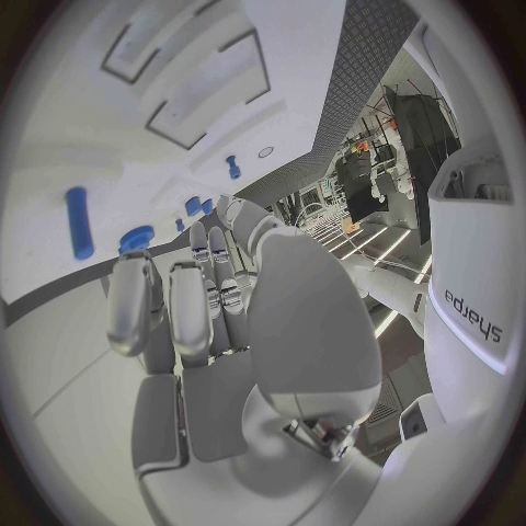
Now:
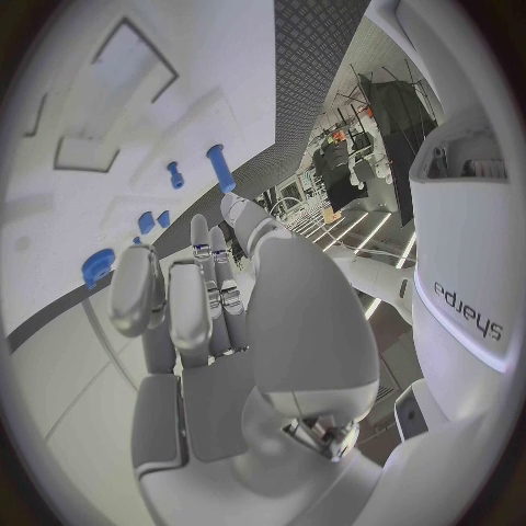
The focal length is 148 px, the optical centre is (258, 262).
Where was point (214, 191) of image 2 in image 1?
[251, 188]
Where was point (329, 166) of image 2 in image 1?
[351, 175]
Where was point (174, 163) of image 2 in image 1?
[233, 157]
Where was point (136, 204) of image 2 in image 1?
[188, 187]
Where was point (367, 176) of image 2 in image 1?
[388, 190]
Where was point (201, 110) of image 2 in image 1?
[266, 116]
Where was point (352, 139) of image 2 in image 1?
[375, 150]
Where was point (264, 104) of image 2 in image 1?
[311, 119]
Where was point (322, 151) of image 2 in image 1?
[345, 160]
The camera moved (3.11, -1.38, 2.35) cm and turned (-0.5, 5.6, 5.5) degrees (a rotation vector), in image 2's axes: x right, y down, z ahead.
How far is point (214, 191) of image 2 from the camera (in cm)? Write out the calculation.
In image 1: (251, 188)
Lens distortion: too large to triangulate
Estimated depth ≈ 28.4 cm
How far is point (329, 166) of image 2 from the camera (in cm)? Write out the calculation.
In image 1: (351, 175)
Lens distortion: too large to triangulate
Estimated depth ≈ 157.1 cm
